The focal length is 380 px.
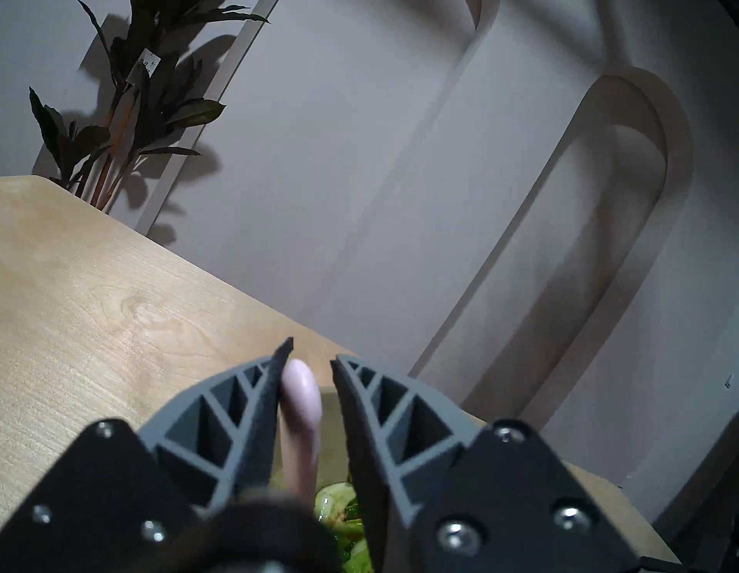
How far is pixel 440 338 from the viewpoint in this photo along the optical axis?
2.08 metres

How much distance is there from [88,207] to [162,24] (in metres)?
1.01

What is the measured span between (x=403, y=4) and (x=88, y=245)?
1.75 m

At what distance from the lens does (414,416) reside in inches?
3.76

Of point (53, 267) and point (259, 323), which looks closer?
point (53, 267)

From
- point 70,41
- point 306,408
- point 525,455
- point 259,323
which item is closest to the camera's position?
point 525,455

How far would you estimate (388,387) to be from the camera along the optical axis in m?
0.10

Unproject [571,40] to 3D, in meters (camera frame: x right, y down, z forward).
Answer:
(0.929, -1.082, 1.518)

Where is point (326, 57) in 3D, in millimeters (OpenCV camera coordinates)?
(-178, -1026, 1557)

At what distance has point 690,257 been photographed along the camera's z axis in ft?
6.54

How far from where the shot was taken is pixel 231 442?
77mm

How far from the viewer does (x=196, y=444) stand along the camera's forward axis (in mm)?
84

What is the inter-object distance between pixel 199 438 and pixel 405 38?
6.217ft

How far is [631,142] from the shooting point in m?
1.94

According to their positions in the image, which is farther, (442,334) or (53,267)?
(442,334)

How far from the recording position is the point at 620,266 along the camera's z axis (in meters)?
2.15

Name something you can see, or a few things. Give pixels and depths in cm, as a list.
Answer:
- pink spoon [302, 413]: 11.1 cm

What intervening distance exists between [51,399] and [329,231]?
1.61 m
